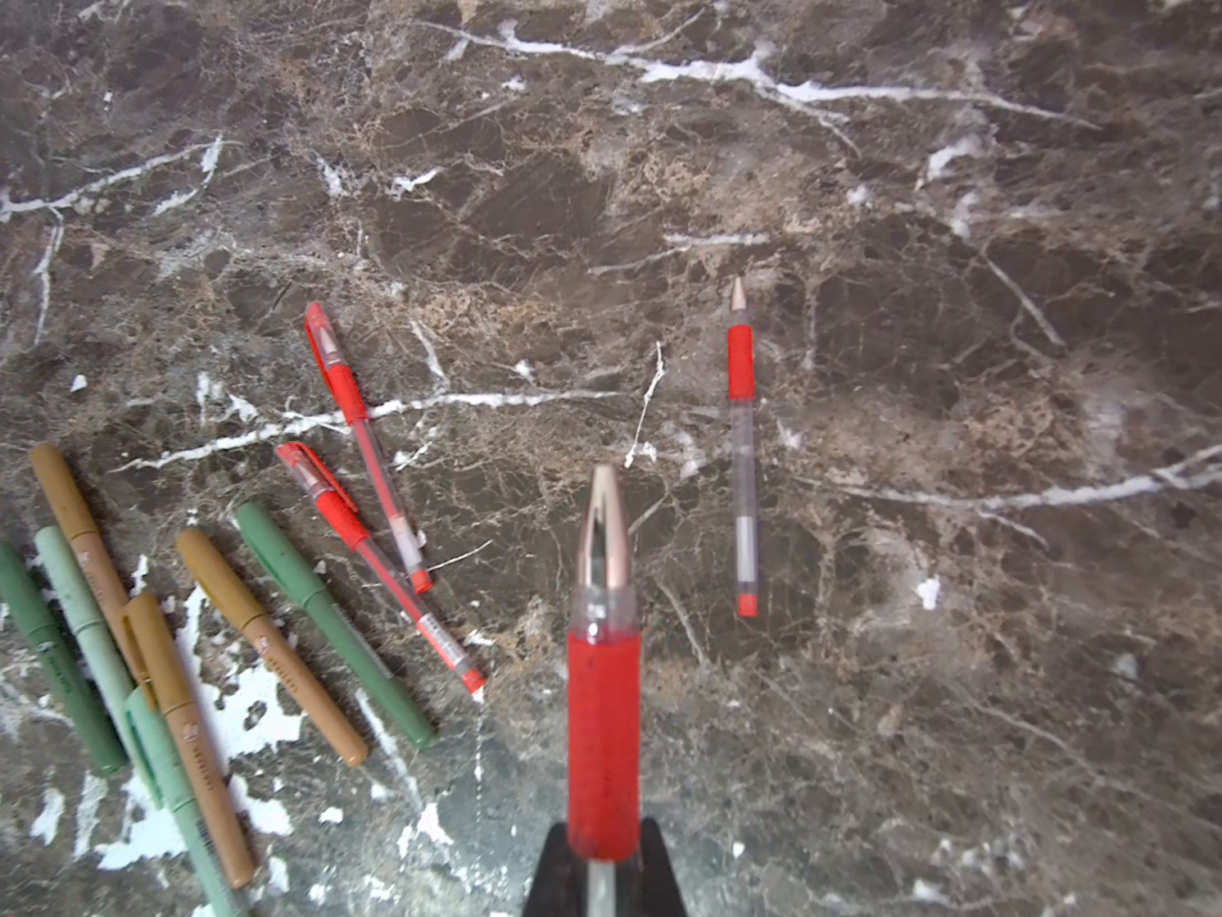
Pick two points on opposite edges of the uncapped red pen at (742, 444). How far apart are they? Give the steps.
Physical size ≈ 13.5 cm
Edge pixels: (738, 278), (747, 617)
Size in pixels = √((747 - 738)² + (617 - 278)²) = 339 px
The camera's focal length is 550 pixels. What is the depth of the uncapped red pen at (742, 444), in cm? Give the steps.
Depth = focal length · physical size / size in pixels = 550 · 13.5 / 339 = 21.9 cm
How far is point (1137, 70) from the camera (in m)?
0.229
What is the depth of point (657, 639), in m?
0.231
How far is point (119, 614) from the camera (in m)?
0.268
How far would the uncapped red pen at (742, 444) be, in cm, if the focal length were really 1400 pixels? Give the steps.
Depth = focal length · physical size / size in pixels = 1400 · 13.5 / 339 = 55.8 cm
